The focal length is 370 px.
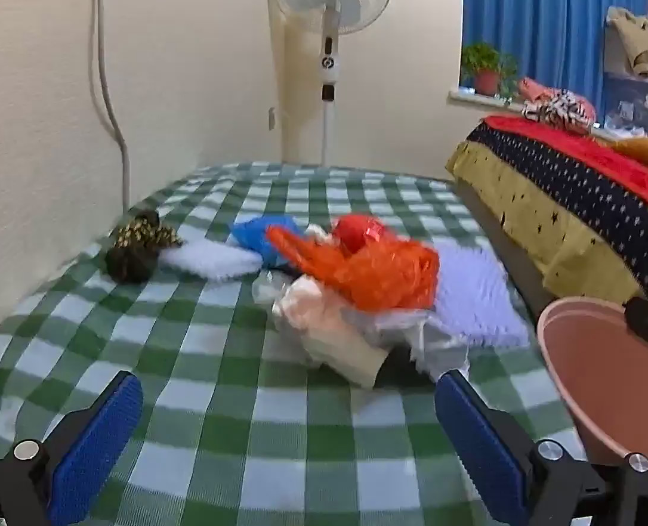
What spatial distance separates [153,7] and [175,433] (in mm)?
548

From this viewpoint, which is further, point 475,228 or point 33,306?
point 475,228

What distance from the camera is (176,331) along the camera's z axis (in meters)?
0.27

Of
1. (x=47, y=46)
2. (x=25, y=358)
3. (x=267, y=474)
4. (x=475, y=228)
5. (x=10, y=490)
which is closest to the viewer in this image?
(x=10, y=490)

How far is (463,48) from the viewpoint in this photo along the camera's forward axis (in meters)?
1.58

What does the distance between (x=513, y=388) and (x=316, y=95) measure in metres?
1.54

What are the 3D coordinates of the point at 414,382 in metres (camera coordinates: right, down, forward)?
(0.063, 0.081, 0.239)

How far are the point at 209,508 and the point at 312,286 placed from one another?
6.17 inches

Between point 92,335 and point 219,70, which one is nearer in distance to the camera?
point 92,335

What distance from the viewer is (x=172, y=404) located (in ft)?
0.67

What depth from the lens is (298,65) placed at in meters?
1.45

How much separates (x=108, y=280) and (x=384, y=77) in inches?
58.63

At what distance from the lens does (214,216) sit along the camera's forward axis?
1.504ft

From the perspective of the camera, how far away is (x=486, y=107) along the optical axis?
150.1cm

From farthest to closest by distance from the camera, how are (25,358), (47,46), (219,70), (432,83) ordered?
(432,83) > (219,70) > (47,46) > (25,358)

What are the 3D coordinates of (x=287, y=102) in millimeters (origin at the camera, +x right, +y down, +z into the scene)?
(-152, -717, 1527)

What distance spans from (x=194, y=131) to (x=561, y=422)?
2.299ft

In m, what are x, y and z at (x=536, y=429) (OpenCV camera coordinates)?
(0.142, 0.107, 0.195)

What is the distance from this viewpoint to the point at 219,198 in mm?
510

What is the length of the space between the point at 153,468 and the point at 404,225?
395mm

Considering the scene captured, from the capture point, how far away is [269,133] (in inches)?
52.42

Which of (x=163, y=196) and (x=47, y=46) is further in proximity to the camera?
(x=163, y=196)

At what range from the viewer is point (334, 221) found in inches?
18.55
